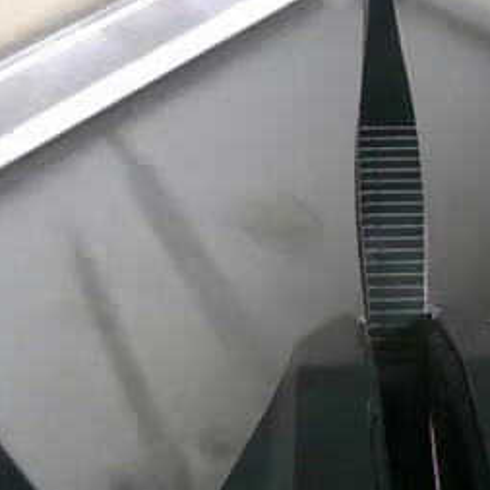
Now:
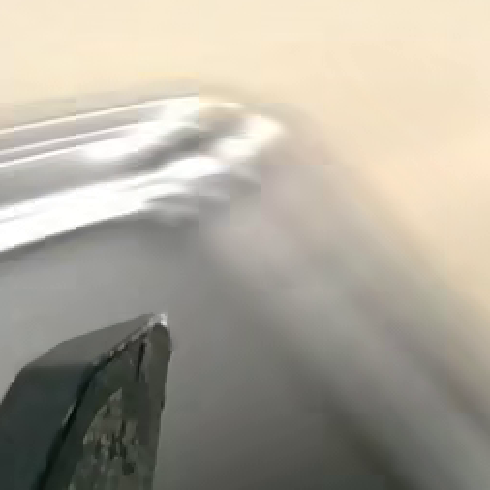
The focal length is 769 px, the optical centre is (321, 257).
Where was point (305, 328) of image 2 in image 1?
[482, 28]
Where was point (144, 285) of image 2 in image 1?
[342, 30]
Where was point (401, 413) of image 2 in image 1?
out of view
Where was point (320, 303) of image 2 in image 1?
[489, 6]
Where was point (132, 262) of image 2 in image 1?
[326, 17]
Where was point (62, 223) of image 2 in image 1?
out of view
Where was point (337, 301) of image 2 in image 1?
out of view
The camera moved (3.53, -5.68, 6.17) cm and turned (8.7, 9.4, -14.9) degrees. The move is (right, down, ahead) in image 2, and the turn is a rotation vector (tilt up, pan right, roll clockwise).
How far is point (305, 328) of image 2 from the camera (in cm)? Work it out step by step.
Match in image 1: (482, 28)
Lens distortion: small
With the camera's turn undone = (482, 28) rotated by (-8.7, -9.4, 14.9) degrees = (388, 184)
Parallax in y = 184 - 328 = -144 px
Pixels from centre = 184 - 257 = -73 px
Depth = (focal length · move down - pixels from centre · move ahead) / parallax = (769 · (-5.68) - (-73) · 6.17) / (-144) = (-4367.92 - (-450.41)) / (-144) = -3917.51 / (-144) = 27.2 cm
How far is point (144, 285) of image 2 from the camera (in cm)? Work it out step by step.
Match in image 1: (342, 30)
Lens distortion: small
With the camera's turn undone = (342, 30) rotated by (-8.7, -9.4, 14.9) degrees = (259, 147)
Parallax in y = 147 - 285 = -138 px
Pixels from centre = 147 - 257 = -110 px
Depth = (focal length · move down - pixels from centre · move ahead) / parallax = (769 · (-5.68) - (-110) · 6.17) / (-138) = (-4367.92 - (-678.7)) / (-138) = -3689.22 / (-138) = 26.7 cm
